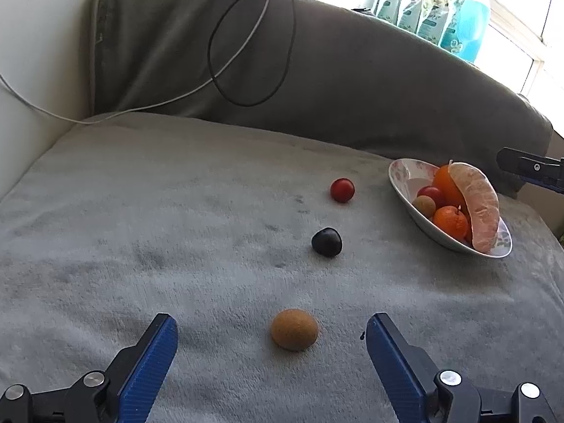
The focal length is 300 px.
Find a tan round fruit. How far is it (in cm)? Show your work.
Pixel: (293, 330)
Opposite edges: (270, 330), (318, 330)
Size in the image = 318 − 270 = 48 px
True size ≈ 2.8 cm
Depth = focal length × true size ÷ size in the image = 300 × 2.8 ÷ 48 = 17.5 cm
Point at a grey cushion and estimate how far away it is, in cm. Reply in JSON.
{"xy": [366, 84], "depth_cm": 37.4}
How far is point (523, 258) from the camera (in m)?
0.318
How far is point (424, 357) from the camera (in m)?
0.080
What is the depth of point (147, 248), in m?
0.206
